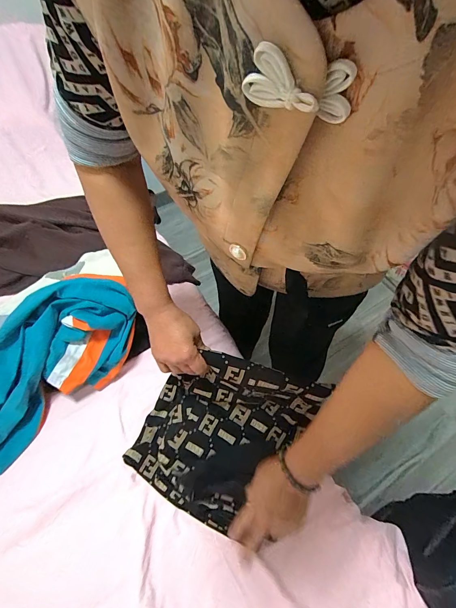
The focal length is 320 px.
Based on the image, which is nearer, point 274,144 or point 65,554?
point 274,144

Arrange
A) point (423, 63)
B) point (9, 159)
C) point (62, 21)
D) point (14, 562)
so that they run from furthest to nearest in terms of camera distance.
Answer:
point (9, 159)
point (14, 562)
point (62, 21)
point (423, 63)

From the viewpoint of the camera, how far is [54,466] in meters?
0.592

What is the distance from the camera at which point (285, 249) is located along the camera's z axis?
0.283 metres

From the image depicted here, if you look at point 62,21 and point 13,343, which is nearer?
point 62,21

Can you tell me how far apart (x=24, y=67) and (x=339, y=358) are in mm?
1558

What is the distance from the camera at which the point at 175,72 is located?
213 mm

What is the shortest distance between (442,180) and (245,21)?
14.5 centimetres

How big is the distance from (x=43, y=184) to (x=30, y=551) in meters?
0.963

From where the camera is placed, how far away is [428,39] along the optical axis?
0.143m

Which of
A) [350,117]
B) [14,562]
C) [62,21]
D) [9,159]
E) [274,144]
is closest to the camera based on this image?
[350,117]

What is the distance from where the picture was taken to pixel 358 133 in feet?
0.606

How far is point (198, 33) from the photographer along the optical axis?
0.194 metres

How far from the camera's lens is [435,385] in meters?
0.293

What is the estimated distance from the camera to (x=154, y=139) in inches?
10.73

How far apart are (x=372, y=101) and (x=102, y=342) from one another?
58.9 centimetres

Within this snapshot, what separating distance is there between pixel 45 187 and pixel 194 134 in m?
0.967

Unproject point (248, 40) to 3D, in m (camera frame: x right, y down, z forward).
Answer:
(0.012, -0.148, 0.177)

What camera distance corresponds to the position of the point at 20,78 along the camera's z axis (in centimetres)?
110.7

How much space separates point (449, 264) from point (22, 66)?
142.3 cm

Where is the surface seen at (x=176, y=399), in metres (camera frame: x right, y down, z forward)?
(-0.103, 0.192, 0.631)

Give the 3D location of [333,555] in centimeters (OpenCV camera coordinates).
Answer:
(17.1, 40.9, 51.3)

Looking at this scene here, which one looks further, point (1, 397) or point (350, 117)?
point (1, 397)
